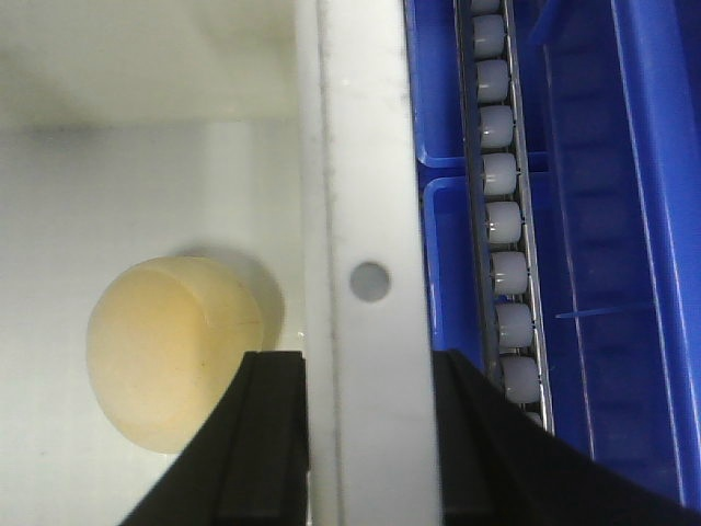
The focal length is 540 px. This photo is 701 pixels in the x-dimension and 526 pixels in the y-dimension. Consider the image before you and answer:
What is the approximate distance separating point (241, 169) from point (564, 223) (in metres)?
0.18

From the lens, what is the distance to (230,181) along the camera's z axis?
310mm

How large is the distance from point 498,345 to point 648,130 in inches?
7.57

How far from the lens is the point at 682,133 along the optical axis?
0.577 feet

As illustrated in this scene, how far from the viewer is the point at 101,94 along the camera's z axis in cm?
27.6

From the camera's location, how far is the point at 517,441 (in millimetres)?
79

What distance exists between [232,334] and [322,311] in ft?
0.56

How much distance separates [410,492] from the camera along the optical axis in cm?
7.4

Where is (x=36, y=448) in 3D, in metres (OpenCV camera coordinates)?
(-0.166, 0.108, 0.289)

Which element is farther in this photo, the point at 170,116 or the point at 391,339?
the point at 170,116

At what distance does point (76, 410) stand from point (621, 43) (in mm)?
306

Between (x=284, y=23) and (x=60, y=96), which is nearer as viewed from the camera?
(x=284, y=23)

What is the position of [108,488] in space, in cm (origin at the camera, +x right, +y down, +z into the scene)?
(-12.4, 12.5, 28.1)

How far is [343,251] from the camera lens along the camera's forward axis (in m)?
0.08

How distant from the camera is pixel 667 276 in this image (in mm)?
165

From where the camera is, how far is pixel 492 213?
1.169ft

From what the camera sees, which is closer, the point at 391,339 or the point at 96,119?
the point at 391,339

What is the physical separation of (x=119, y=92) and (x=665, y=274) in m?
0.25

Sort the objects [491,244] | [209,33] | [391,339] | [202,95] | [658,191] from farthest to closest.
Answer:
[491,244] > [202,95] > [209,33] > [658,191] > [391,339]

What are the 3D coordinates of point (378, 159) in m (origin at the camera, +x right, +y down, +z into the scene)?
(0.004, -0.013, 0.082)

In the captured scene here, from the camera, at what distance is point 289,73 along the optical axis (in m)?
0.24

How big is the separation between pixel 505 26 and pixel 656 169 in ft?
0.82

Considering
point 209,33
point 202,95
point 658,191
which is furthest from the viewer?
point 202,95
